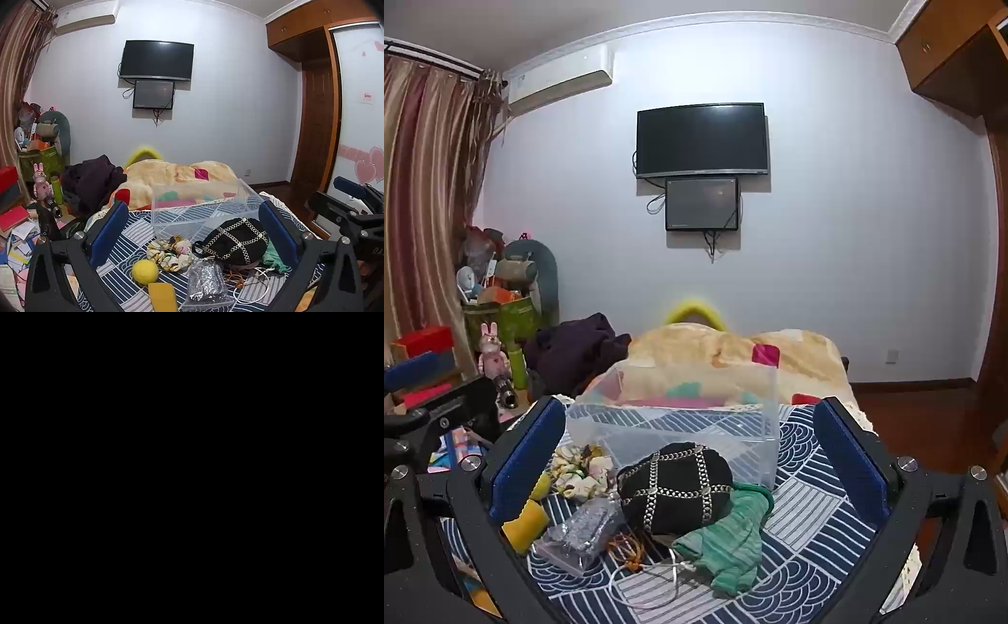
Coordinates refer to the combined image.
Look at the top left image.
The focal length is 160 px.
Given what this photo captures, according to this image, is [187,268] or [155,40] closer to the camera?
[187,268]

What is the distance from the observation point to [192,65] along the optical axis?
1.410 metres

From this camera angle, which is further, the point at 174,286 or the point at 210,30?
the point at 210,30

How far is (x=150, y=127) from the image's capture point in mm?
1531

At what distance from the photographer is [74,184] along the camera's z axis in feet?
2.098

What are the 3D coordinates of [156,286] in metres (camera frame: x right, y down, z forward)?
(-0.055, 0.197, 0.171)

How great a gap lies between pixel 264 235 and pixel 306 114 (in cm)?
233.5

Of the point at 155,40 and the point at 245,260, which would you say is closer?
the point at 245,260

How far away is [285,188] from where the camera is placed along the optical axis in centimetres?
209.0

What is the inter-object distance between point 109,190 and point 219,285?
659mm

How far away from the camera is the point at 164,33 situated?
1293 mm

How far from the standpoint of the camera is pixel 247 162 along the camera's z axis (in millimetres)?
1918

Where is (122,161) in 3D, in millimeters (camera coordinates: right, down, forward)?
(-729, 51, 1540)

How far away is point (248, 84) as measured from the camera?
1656mm

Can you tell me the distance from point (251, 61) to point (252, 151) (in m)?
1.169

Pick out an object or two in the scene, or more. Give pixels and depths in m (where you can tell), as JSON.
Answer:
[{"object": "yellow sponge", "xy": [163, 300]}, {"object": "yellow ball", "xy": [145, 271], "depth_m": 0.189}, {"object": "floral scrunchie", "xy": [171, 252], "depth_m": 0.263}, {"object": "clear plastic bin", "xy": [201, 209]}]

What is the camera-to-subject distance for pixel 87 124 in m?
1.343

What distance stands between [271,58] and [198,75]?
1.132 m
